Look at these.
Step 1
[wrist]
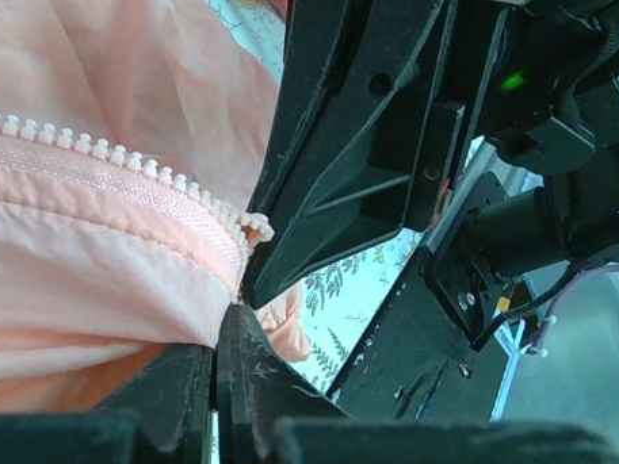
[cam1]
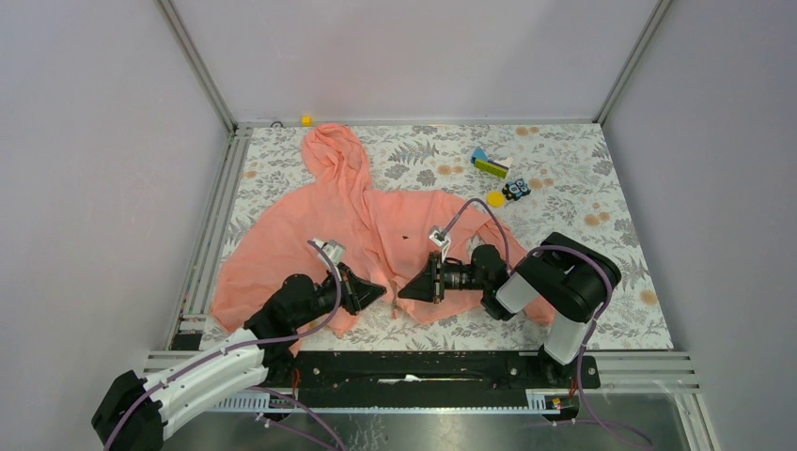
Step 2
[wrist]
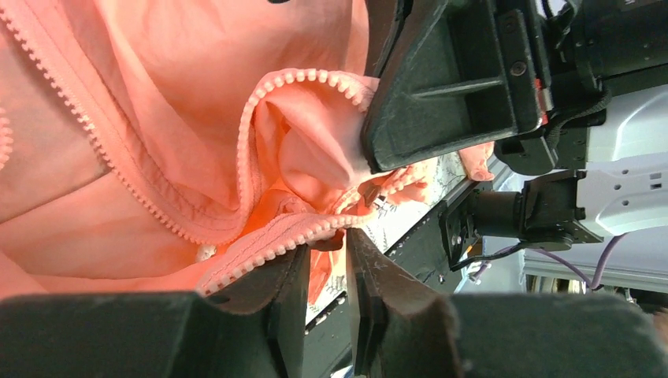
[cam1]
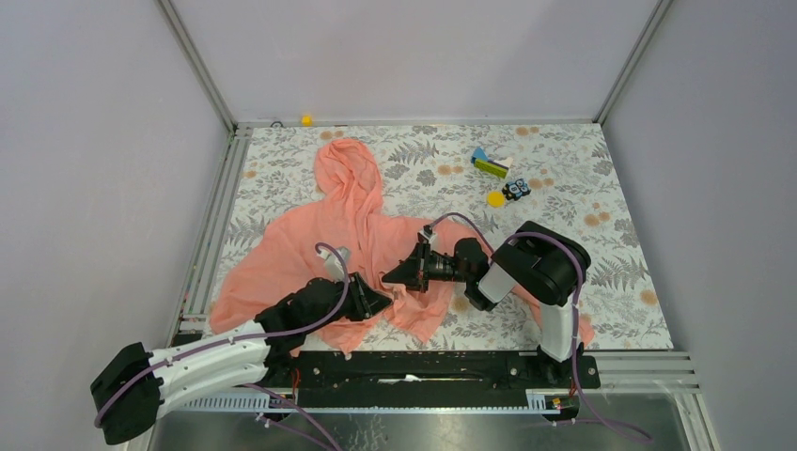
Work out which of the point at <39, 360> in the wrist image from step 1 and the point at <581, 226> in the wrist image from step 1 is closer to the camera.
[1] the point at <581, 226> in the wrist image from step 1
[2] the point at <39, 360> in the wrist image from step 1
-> 2
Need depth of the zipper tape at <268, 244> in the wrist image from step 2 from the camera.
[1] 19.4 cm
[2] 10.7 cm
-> 2
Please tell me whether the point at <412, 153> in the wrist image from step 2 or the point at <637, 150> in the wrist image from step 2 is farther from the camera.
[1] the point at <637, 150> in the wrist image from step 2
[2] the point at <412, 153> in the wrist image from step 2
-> 1
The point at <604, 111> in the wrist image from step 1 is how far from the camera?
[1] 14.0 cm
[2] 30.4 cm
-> 2
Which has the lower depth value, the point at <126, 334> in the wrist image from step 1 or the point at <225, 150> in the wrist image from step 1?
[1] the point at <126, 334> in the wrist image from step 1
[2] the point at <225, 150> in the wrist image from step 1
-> 1
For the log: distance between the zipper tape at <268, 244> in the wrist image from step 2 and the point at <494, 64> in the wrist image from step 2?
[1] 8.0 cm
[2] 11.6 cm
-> 2
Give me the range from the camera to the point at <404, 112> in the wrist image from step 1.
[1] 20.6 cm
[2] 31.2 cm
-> 1
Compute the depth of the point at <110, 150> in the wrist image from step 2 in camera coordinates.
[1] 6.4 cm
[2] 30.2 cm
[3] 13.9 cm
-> 3
